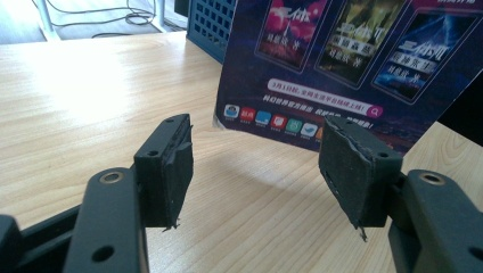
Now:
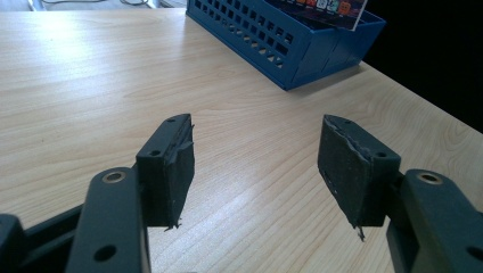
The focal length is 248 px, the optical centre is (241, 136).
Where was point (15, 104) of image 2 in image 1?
[25, 132]
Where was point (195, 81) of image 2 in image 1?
[194, 103]
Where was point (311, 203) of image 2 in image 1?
[306, 221]
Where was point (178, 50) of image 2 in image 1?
[178, 73]
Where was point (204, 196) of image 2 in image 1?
[201, 217]
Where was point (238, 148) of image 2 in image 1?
[235, 169]
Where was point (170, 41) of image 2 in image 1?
[170, 65]
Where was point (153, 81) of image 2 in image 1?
[154, 105]
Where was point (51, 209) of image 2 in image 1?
hidden
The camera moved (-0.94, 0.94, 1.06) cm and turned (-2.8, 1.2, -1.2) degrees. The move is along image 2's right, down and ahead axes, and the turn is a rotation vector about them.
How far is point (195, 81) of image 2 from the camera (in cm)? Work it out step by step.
Same point in image 1: (194, 103)
Lens distortion: small
Without the rotation = (194, 103) rotated by (2.8, -1.2, 1.2) degrees = (189, 89)
Shift in y = 89 - 81 = 8 px, too small to triangulate
Estimated depth ≈ 31.3 cm
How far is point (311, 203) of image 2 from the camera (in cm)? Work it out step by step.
Same point in image 1: (306, 221)
Lens distortion: small
Without the rotation = (306, 221) rotated by (2.8, -1.2, 1.2) degrees = (298, 209)
Shift in x = 298 - 311 = -13 px
Pixels from centre = 298 - 241 = 57 px
Depth = (focal length × move right - pixels from centre × move ahead) / shift = (248 × (-0.94) - 57 × 1.06) / (-13) = (-233.12 - 60.42) / (-13) = -293.54 / (-13) = 22.6 cm
